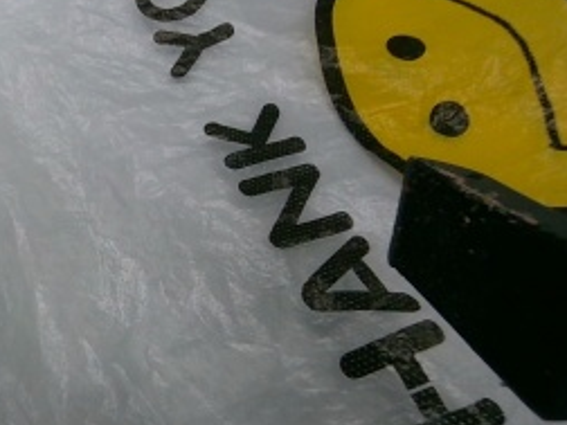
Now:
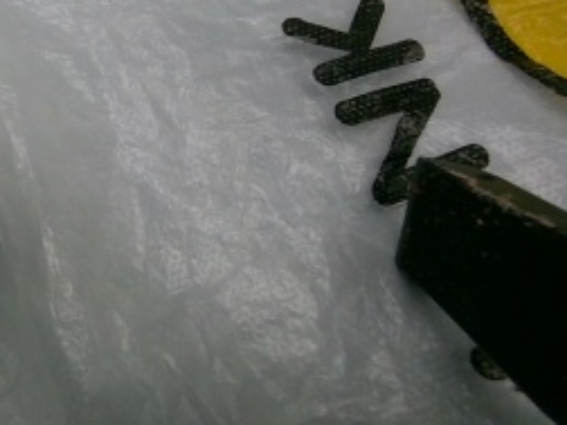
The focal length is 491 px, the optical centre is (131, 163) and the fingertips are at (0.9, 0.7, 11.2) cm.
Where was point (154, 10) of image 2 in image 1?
[112, 120]
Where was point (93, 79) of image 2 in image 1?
[70, 174]
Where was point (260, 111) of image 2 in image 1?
[185, 189]
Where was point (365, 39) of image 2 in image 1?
[263, 136]
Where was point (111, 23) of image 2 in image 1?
[82, 131]
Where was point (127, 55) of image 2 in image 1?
[93, 154]
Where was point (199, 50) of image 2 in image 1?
[143, 148]
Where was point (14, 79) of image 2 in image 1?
[15, 179]
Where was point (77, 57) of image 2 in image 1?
[59, 158]
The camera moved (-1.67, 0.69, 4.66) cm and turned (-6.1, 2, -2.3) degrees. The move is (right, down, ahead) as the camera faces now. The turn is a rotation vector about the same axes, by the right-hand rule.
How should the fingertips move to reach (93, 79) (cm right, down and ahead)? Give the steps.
In image 1: (70, 174)
Lens distortion: small
With the camera's turn undone = (70, 174) rotated by (6.1, -2, 2.3) degrees = (53, 119)
Shift in x = 53 − 93 = -40 px
Pixels from centre = 53 − 131 = -78 px
Depth = (focal length × move right − pixels from centre × move ahead) ÷ shift = (491 × (-1.67) − (-78) × 4.66) ÷ (-40) = (-819.97 − (-363.48)) ÷ (-40) = -456.49 ÷ (-40) = 11.4 cm
Right of the camera = (x − centre x) × depth ÷ focal length = (93 − 131) × 11.4 ÷ 491 = -0.9 cm
Down from the camera = (y − centre y) × depth ÷ focal length = (79 − 163) × 11.4 ÷ 491 = -2.0 cm
Offset = (right, down, depth) − fingertips = (-0.9, -2.0, 11.4) − (0.9, 0.7, 11.2) = (-1.8, -2.7, 0.2) cm
Between the fingers? no
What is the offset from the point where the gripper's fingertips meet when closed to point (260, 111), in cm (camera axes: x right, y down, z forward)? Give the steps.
In image 1: (185, 189)
Lens distortion: small
With the camera's turn undone = (185, 189) rotated by (6.1, -2, 2.3) degrees = (168, 138)
Shift in x = 168 − 260 = -92 px
Pixels from centre = 168 − 131 = 37 px
Depth = (focal length × move right − pixels from centre × move ahead) ÷ shift = (491 × (-1.67) − 37 × 4.66) ÷ (-92) = (-819.97 − 172.42) ÷ (-92) = -992.39 ÷ (-92) = 10.8 cm
Right of the camera = (x − centre x) × depth ÷ focal length = (260 − 131) × 10.8 ÷ 491 = 2.8 cm
Down from the camera = (y − centre y) × depth ÷ focal length = (111 − 163) × 10.8 ÷ 491 = -1.1 cm
Offset = (right, down, depth) − fingertips = (2.8, -1.1, 10.8) − (0.9, 0.7, 11.2) = (1.9, -1.8, -0.4) cm
Between the fingers? no
